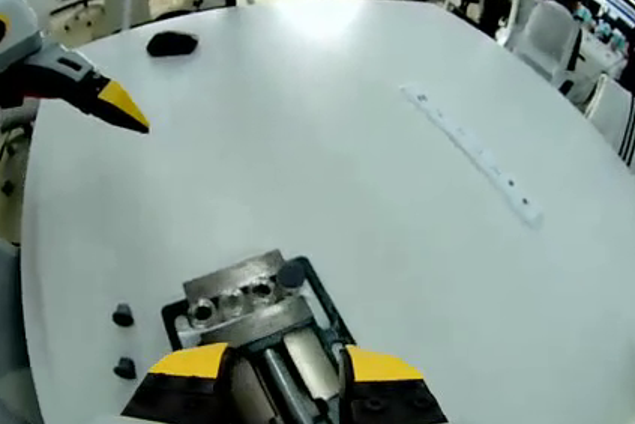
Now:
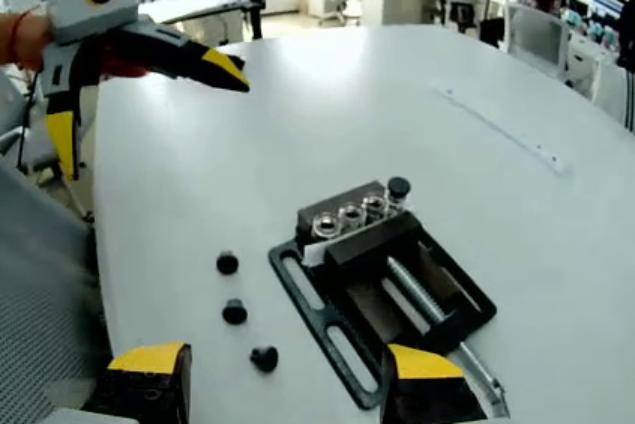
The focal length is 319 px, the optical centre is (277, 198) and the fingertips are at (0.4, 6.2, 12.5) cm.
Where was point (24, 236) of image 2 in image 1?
out of view
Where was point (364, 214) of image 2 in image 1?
[245, 301]
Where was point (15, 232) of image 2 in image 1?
out of view
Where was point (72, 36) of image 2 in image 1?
out of view
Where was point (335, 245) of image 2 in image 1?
[210, 333]
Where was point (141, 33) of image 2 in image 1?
[43, 65]
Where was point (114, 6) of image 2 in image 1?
[8, 45]
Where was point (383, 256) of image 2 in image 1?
[262, 348]
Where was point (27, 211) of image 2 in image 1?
out of view
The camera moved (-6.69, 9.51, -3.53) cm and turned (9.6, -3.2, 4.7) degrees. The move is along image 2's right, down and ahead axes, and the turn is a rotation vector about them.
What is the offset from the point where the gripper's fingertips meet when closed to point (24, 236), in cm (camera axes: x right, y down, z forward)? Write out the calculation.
In image 1: out of view, so can't triangulate
Estimated depth ≈ 22.4 cm
Right of the camera ≈ -23.3 cm
Down from the camera ≈ 3.5 cm
From the fingertips = (right, down, depth) - fingertips = (-23.3, 3.5, 22.4) - (0.4, 6.2, 12.5) = (-23.7, -2.7, 9.9) cm
Between the fingers? no
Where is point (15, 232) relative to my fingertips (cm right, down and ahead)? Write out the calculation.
In image 1: out of view, so can't triangulate
Estimated depth ≈ 21.5 cm
Right of the camera ≈ -23.6 cm
Down from the camera ≈ 3.1 cm
From the fingertips = (right, down, depth) - fingertips = (-23.6, 3.1, 21.5) - (0.4, 6.2, 12.5) = (-24.0, -3.1, 9.0) cm
Between the fingers? no
